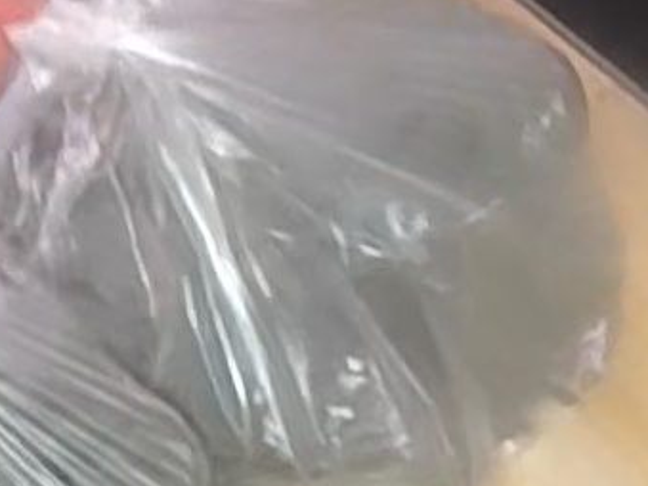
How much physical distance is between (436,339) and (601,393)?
0.417 ft

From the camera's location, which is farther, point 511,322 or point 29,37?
point 511,322

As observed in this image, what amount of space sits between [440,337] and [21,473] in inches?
5.97

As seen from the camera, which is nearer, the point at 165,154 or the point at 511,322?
the point at 165,154

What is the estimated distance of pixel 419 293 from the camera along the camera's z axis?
1.546ft

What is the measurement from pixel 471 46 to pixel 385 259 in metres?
0.090

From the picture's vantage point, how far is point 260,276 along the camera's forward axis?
46.5 centimetres

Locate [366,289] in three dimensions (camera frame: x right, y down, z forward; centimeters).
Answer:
(1.5, 1.7, 46.7)

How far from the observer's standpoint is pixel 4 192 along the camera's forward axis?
50.1 cm

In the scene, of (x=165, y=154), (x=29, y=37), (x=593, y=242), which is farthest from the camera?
(x=593, y=242)

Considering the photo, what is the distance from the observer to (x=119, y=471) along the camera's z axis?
0.447 meters

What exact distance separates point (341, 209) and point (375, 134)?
31mm

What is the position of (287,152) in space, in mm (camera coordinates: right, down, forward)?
(-12, -32, 452)

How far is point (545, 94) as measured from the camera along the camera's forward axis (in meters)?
0.490

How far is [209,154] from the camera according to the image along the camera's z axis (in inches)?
17.62

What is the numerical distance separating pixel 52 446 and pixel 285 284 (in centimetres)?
9.4

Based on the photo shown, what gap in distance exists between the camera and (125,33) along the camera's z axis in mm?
439

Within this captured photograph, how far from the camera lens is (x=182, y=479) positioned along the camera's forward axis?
450 mm

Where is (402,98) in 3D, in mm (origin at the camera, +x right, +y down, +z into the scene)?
(29, -53, 472)

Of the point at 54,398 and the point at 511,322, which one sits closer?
the point at 54,398

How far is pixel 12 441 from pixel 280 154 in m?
0.128

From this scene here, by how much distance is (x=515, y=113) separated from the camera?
47.9 cm

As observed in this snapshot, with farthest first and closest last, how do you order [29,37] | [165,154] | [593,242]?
[593,242], [165,154], [29,37]
